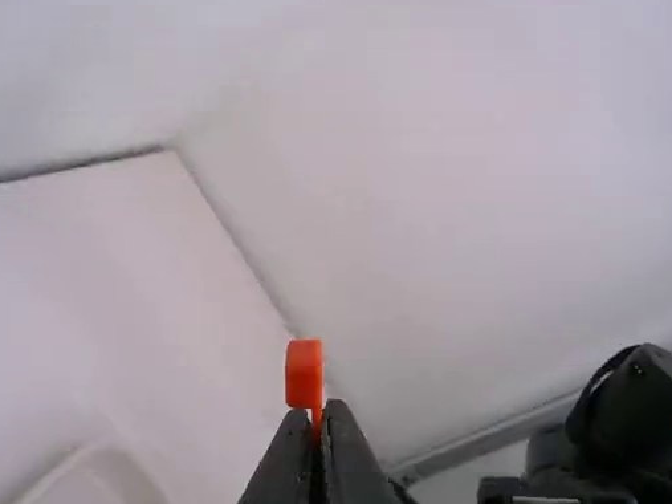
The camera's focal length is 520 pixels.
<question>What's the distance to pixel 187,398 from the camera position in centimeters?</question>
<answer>66.1 centimetres</answer>
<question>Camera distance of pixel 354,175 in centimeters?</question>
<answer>93.2 centimetres</answer>
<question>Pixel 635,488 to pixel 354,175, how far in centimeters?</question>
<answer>69.7 centimetres</answer>
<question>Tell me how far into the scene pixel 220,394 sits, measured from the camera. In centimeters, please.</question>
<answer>72.6 centimetres</answer>
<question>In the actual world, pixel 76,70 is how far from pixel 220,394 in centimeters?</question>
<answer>45.8 centimetres</answer>
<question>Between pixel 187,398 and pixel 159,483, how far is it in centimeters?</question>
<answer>16.7 centimetres</answer>
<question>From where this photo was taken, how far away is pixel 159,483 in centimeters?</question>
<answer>49.9 centimetres</answer>
